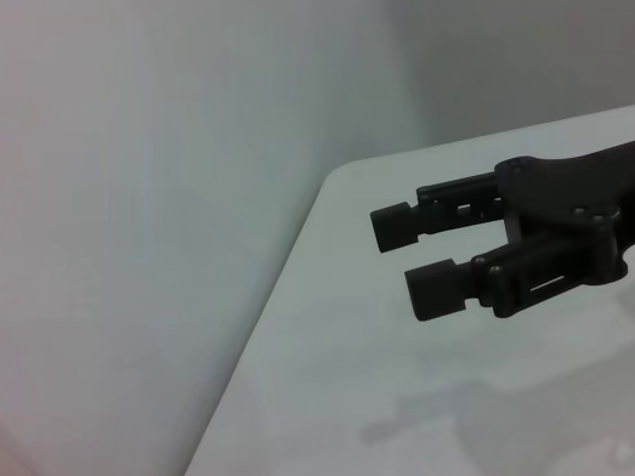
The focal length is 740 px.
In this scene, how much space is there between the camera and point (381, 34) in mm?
826

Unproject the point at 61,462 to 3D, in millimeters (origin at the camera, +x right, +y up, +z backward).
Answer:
(-141, -124, -413)

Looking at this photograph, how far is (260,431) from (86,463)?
10.1 cm

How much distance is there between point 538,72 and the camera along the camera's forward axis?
2.693 ft

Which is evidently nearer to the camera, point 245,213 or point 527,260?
point 527,260

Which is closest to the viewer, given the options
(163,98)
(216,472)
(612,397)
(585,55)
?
(612,397)

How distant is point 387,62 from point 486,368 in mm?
505

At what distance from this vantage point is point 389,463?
1.270ft

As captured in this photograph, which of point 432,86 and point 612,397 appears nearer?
point 612,397

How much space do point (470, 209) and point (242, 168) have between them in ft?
0.980

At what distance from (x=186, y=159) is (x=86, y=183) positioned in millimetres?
98

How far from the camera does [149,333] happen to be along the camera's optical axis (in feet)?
1.581

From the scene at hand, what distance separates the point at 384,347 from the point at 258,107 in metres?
0.252

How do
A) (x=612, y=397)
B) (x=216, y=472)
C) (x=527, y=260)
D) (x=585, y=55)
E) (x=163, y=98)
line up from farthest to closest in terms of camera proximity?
(x=585, y=55) > (x=163, y=98) > (x=216, y=472) > (x=612, y=397) > (x=527, y=260)

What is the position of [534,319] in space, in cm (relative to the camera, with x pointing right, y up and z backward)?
(12.8, -4.8, -43.6)

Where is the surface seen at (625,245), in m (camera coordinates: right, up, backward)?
(0.115, -0.003, -0.278)

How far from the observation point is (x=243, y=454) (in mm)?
441

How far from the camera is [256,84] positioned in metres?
0.616

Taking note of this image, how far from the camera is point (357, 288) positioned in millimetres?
525

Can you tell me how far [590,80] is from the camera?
2.665 feet

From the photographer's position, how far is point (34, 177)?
413 mm

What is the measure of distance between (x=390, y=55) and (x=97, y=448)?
0.567 metres
